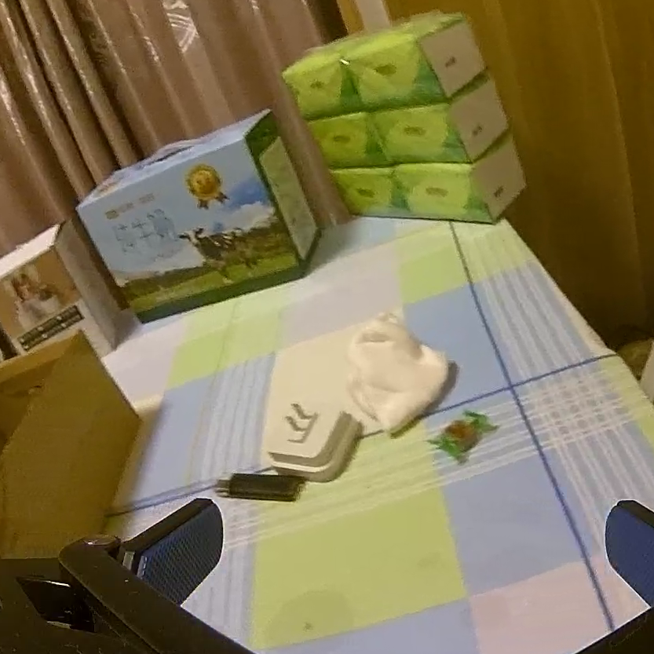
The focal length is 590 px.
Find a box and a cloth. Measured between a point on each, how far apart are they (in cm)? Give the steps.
Box: pixel (209, 219), depth ≈ 69.7 cm
Cloth: pixel (396, 375), depth ≈ 48.5 cm
Offset across the image ≈ 31.2 cm
Depth offset = 69.7 - 48.5 = 21.2 cm
Total distance = √(offset across the image² + depth offset²) = √(31.2² + 21.2²) = 37.7 cm
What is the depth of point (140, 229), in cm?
70.6
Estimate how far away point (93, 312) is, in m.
0.73
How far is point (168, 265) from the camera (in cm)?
73.9
